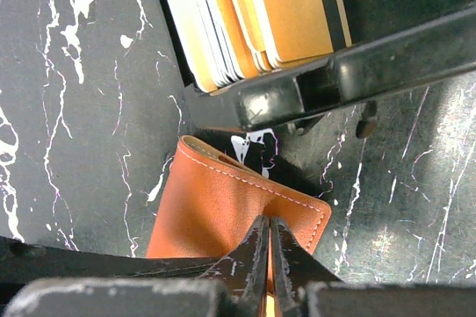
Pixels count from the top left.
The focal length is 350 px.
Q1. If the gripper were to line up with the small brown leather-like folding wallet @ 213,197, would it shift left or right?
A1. Left.

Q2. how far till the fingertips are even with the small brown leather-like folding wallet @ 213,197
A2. 1.2 centimetres.

